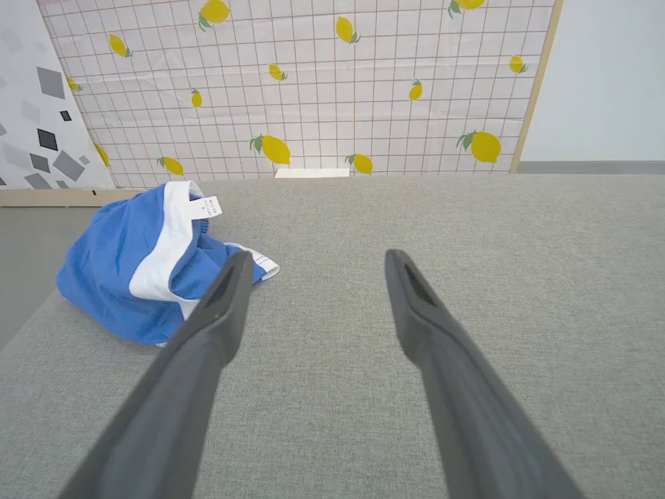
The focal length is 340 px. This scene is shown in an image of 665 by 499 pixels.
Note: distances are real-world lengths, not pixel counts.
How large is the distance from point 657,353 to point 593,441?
95 millimetres

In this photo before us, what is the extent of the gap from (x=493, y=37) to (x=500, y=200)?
0.597 meters

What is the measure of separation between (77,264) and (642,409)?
0.451 metres

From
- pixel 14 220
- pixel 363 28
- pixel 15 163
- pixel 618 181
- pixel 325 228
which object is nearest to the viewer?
pixel 325 228

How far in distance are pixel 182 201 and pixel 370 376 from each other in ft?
0.676

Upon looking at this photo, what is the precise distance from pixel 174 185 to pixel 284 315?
0.506 ft

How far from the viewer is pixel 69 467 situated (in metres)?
0.202

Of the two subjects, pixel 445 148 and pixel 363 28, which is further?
pixel 445 148

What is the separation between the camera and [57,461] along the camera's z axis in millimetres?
205

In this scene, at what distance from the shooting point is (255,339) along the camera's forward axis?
0.267m

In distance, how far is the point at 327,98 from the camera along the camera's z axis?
88.6 cm

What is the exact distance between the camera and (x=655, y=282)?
0.303 meters

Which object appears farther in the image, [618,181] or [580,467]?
[618,181]

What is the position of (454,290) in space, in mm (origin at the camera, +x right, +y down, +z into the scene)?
(104, 34, 299)

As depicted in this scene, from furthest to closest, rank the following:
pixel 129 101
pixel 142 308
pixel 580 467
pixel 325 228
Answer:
pixel 129 101 > pixel 325 228 > pixel 142 308 > pixel 580 467

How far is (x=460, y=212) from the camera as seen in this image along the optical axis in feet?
1.296

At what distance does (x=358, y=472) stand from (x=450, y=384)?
16.8cm

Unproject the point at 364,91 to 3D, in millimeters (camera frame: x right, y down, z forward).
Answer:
(83, -414, 872)

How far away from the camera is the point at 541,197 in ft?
1.393

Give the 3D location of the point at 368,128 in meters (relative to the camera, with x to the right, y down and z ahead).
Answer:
(0.099, -0.338, 0.934)

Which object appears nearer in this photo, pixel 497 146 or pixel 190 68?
pixel 190 68

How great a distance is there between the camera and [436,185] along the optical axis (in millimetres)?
461

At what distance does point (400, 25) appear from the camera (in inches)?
30.62
